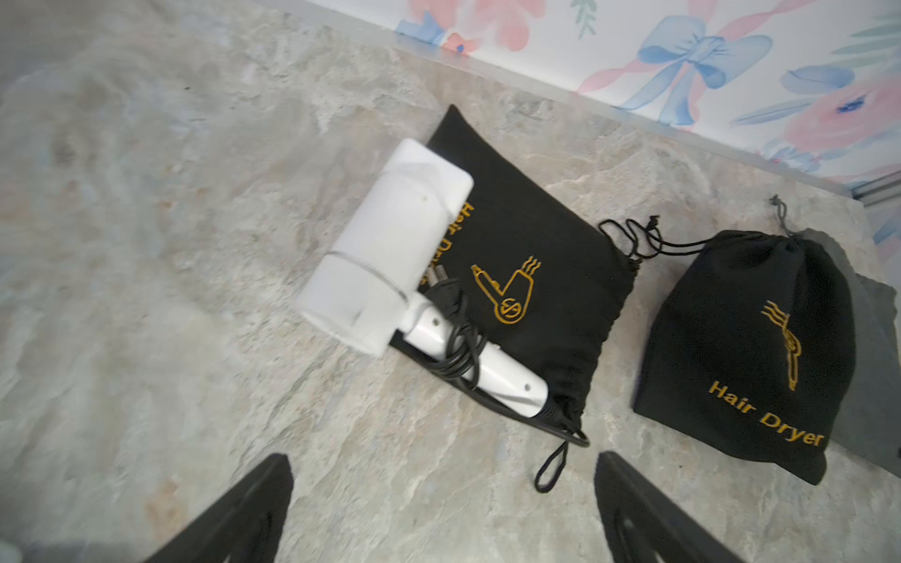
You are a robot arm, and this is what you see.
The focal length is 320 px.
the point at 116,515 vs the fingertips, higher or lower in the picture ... Lower.
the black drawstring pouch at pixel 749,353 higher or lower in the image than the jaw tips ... Higher.
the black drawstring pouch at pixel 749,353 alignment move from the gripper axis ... Right: 28 centimeters / down: 9 centimeters.
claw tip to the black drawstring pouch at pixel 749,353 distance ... 34 centimeters.
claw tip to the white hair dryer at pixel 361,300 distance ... 12 centimeters.
